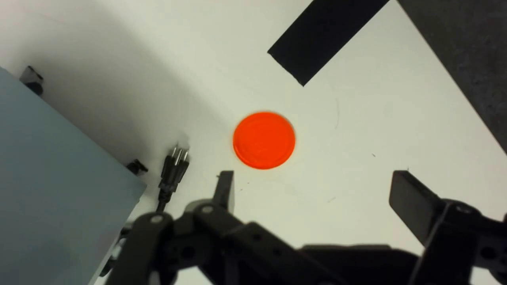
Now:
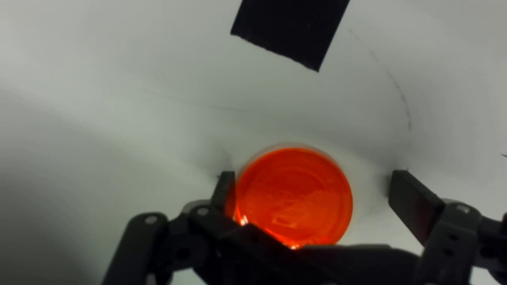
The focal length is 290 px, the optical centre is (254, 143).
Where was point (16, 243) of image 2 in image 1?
[111, 118]
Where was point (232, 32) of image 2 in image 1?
[268, 52]
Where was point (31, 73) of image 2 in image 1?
[153, 32]
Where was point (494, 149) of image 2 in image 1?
[369, 151]
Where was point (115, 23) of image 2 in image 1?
[209, 24]
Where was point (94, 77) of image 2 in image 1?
[187, 47]
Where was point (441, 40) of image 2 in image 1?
[366, 93]
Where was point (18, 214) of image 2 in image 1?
[118, 103]
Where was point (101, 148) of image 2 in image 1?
[177, 85]
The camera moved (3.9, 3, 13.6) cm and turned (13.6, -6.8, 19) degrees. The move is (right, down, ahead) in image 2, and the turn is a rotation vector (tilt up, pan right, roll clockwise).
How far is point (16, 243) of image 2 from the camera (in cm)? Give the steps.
Same point in image 1: (111, 118)
Lens distortion: small
With the camera's turn undone = (111, 118) rotated by (-13.6, 6.8, -19) degrees = (159, 227)
Shift in x = 159 - 16 = 143 px
Pixels from centre = 159 - 254 = -95 px
Depth = (focal length · move right - pixels from centre · move ahead) / shift = (290 · 3.9 - (-95) · 13.6) / 143 = (1131 - (-1292)) / 143 = 2423 / 143 = 16.9 cm
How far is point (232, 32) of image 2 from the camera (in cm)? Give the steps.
Same point in image 1: (268, 52)
Lens distortion: small
With the camera's turn undone = (268, 52) rotated by (-13.6, 6.8, -19) degrees = (283, 117)
Shift in y = 117 - 32 = 85 px
Pixels from centre = 117 - 143 = -26 px
Depth = (focal length · move down - pixels from centre · move ahead) / shift = (290 · 3 - (-26) · 13.6) / 85 = (870 - (-353.6)) / 85 = 1223.6 / 85 = 14.4 cm
